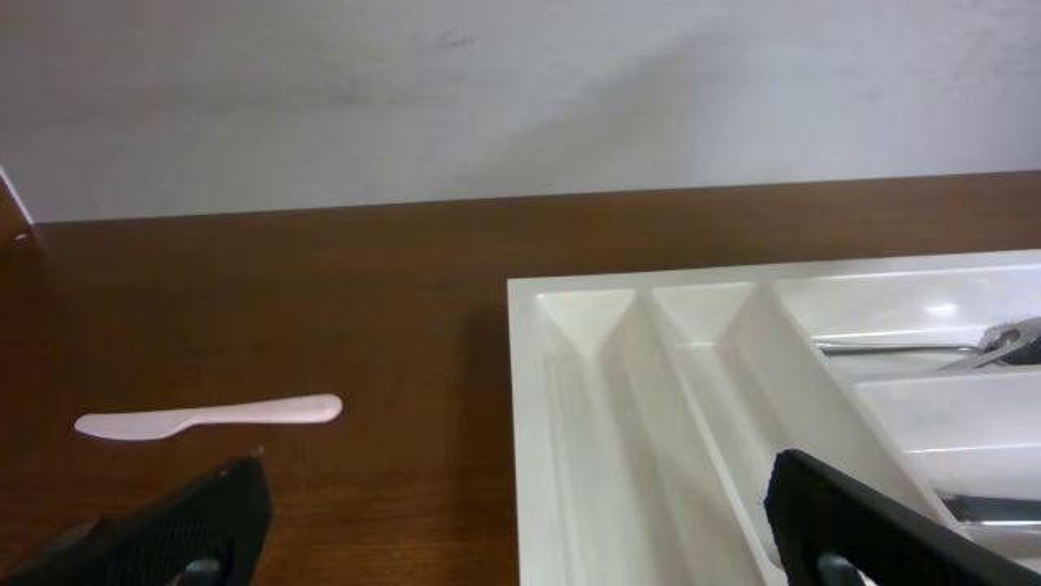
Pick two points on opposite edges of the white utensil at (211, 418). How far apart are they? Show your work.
True size ≈ 17.0 cm
Endpoints: (79, 430), (340, 407)
Apparent size = √((340 − 79)² + (430 − 407)²) = 262 px
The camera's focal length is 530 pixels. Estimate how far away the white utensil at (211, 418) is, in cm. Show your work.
Depth = focal length × true size / apparent size = 530 × 17.0 / 262 = 34.4 cm
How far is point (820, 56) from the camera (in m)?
0.552
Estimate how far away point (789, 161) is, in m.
0.610
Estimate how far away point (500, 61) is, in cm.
54.4
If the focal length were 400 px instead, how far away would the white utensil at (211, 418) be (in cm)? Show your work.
Depth = focal length × true size / apparent size = 400 × 17.0 / 262 = 26.0 cm
